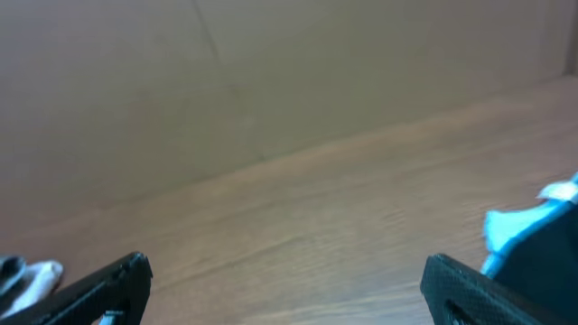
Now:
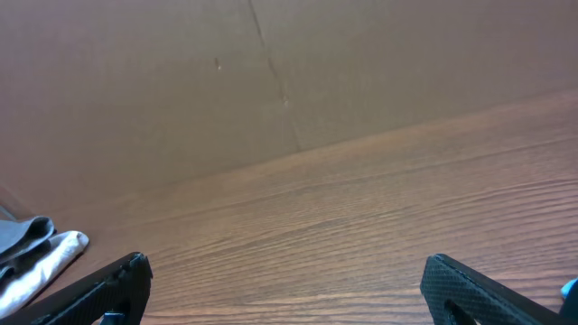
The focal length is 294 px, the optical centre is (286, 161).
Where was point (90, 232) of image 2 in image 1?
[62, 261]
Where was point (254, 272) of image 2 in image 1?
[238, 291]
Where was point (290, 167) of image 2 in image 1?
[256, 179]
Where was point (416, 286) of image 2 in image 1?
[371, 295]
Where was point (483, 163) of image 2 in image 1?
[420, 177]
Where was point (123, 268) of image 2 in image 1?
on the gripper
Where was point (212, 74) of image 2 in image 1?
[173, 96]
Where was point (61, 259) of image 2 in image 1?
[40, 291]
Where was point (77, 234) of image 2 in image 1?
[51, 266]
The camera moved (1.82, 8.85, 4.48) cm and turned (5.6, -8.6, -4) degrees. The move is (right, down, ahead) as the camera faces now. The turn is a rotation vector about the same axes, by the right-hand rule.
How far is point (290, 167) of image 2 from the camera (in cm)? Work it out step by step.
In image 1: (256, 179)
Lens distortion: small
Without the rotation = (256, 179) rotated by (-5.6, 8.6, 4) degrees = (298, 207)
Disparity in y = 207 - 167 = 40 px
Pixels from centre = 207 - 161 = 46 px
Depth = (focal length · move down - pixels from centre · move ahead) / disparity = (294 · 8.85 - 46 · 4.48) / 40 = (2601.9 - 206.08) / 40 = 2395.82 / 40 = 59.9 cm
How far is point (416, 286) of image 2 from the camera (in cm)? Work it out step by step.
In image 1: (371, 295)
Lens distortion: small
Without the rotation = (371, 295) rotated by (-5.6, 8.6, 4) degrees = (416, 349)
Disparity in y = 349 - 286 = 63 px
Pixels from centre = 349 - 161 = 188 px
Depth = (focal length · move down - pixels from centre · move ahead) / disparity = (294 · 8.85 - 188 · 4.48) / 63 = (2601.9 - 842.24) / 63 = 1759.66 / 63 = 27.9 cm
